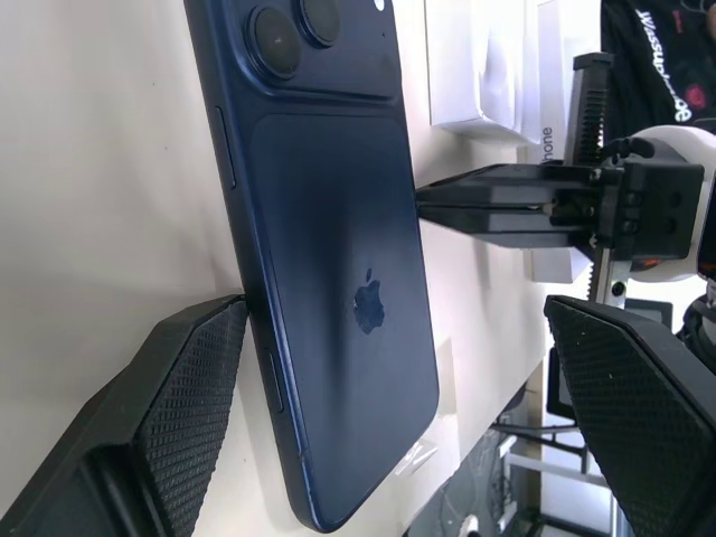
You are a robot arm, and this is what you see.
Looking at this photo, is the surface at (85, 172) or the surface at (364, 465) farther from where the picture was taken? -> the surface at (364, 465)
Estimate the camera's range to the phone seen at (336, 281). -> 11.4 centimeters
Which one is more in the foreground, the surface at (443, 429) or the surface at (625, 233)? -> the surface at (625, 233)
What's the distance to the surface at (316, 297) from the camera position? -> 10.8 centimeters
